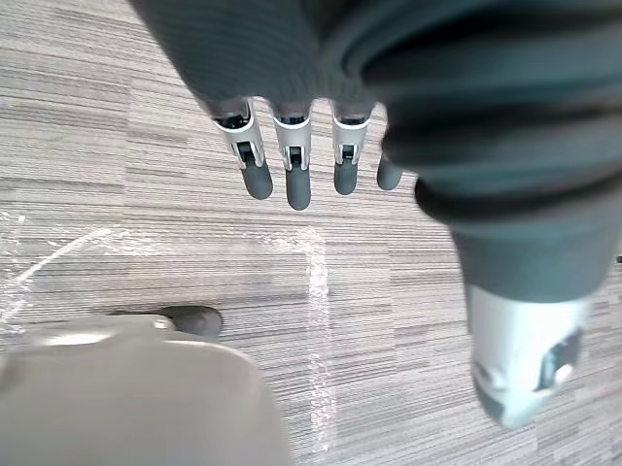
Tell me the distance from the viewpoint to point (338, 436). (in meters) 0.57
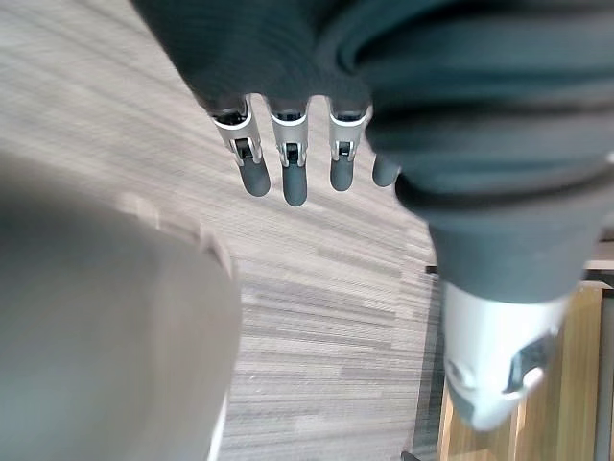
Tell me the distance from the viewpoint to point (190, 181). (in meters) 0.51
